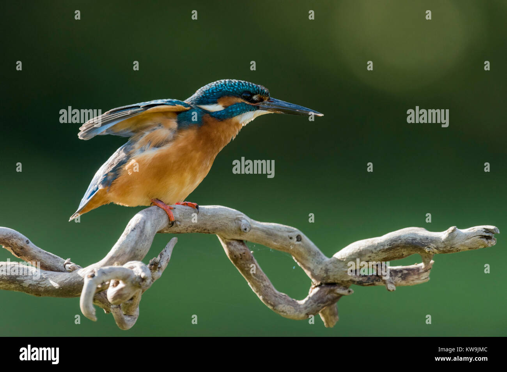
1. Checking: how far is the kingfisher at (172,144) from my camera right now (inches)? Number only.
18
